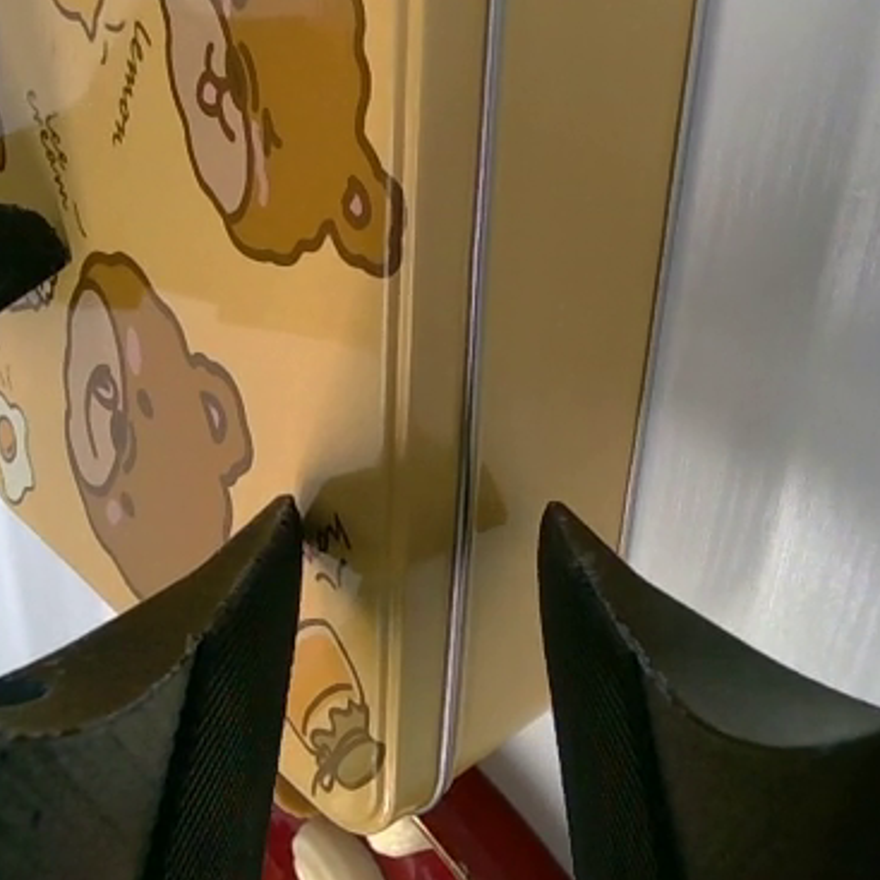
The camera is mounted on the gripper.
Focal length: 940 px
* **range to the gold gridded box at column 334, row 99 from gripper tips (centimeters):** 7
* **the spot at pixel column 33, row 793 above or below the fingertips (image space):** below
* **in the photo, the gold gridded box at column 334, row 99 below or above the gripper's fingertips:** above
